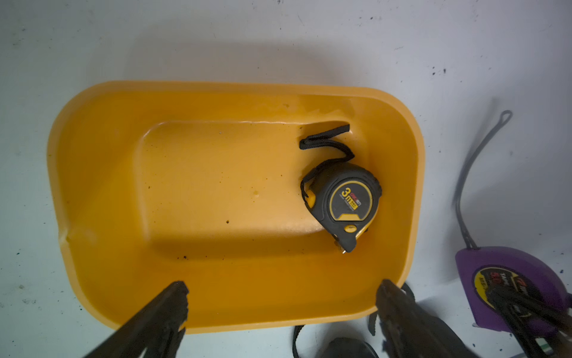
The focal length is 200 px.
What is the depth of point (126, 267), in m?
0.172
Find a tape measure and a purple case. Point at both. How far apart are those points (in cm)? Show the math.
Tape measure: at (342, 194), depth ≈ 17.3 cm
Purple case: at (501, 265), depth ≈ 19.3 cm
Gap across the image ≈ 17.2 cm
Depth gap = 19.3 - 17.3 = 2.0 cm
Total distance = √(gap across the image² + depth gap²) = √(17.2² + 2.0²) = 17.3 cm
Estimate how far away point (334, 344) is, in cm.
23.3
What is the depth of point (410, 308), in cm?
7.4
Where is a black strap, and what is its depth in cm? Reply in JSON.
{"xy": [316, 140], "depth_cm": 18.9}
